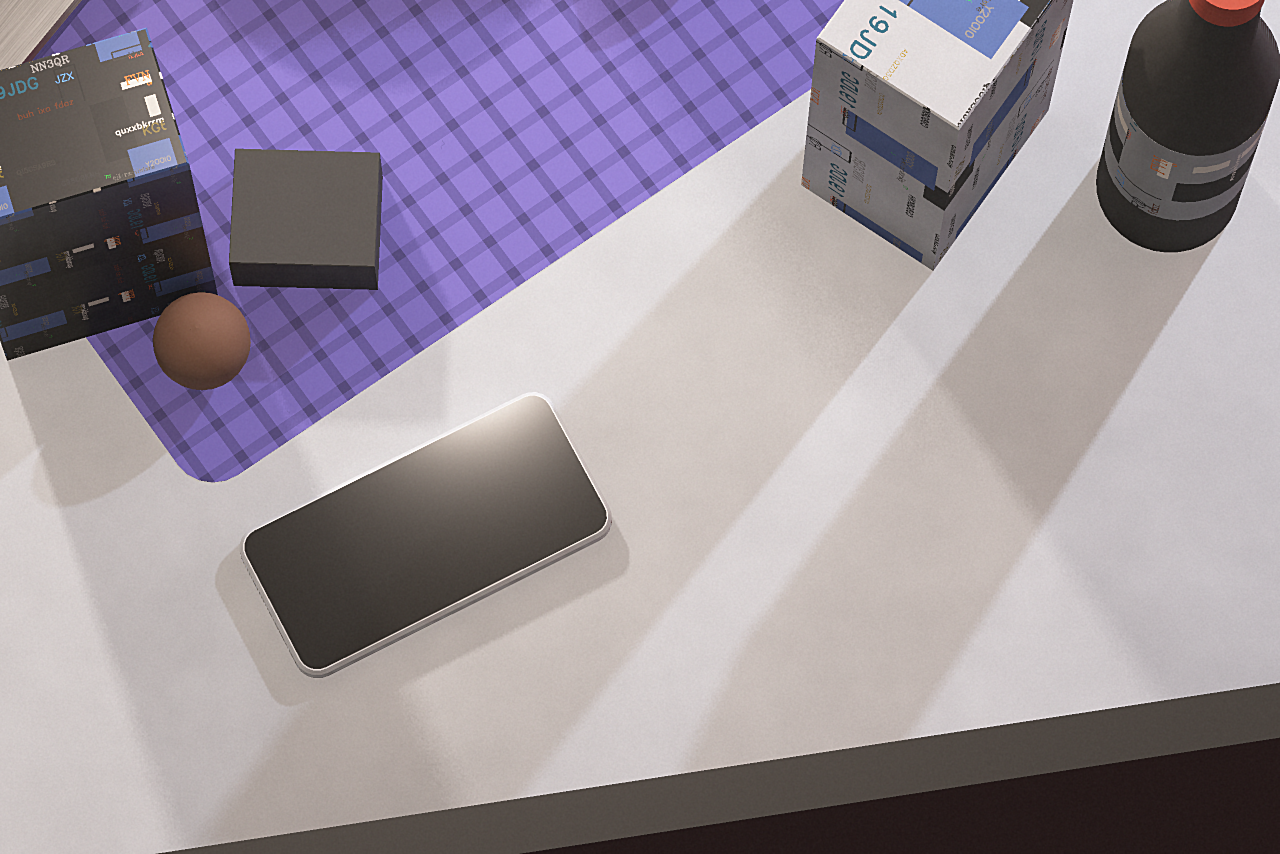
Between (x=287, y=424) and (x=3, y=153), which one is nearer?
(x=3, y=153)

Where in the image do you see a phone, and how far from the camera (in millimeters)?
[425,534], 2115 millimeters

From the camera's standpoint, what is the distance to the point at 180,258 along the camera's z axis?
2.10 m

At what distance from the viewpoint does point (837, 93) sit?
2050 mm

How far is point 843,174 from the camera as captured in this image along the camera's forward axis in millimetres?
2126

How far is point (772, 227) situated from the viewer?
216.5 cm

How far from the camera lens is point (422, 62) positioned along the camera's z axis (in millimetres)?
2185

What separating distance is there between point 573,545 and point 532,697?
6.4cm

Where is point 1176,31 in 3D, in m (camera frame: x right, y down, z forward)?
(0.206, -0.152, 1.998)

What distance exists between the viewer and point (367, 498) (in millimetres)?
2120

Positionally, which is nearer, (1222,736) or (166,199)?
(1222,736)

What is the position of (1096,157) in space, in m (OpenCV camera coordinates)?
(0.190, -0.112, 2.175)

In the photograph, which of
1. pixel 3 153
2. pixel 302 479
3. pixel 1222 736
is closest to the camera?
pixel 1222 736

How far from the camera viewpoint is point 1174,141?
2.04 metres

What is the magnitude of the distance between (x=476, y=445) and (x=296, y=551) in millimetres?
85

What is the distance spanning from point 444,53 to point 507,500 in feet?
0.66

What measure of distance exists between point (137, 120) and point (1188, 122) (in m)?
0.41

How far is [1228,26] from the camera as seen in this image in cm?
196.5

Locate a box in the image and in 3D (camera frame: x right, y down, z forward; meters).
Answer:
(926, 109), at (0.110, -0.122, 2.004)
